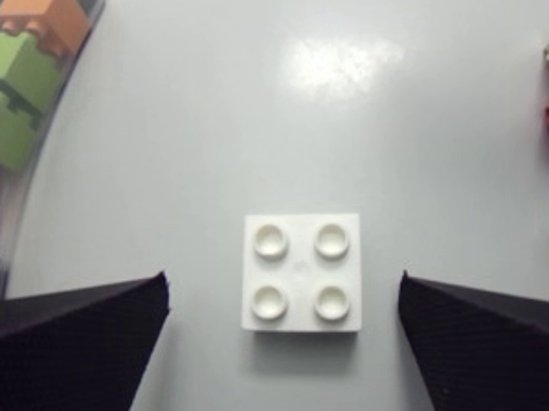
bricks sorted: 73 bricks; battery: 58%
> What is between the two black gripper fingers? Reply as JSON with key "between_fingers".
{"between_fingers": "white toy brick"}
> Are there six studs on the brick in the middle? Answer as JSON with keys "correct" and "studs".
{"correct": false, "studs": 4}
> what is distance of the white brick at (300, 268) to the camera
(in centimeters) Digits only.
10.6
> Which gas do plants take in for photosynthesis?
Carbon dioxide
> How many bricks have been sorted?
73 bricks
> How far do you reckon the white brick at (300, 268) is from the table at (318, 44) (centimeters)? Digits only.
8.9
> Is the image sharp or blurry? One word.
Blurry
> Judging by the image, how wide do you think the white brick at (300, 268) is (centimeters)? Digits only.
3.1
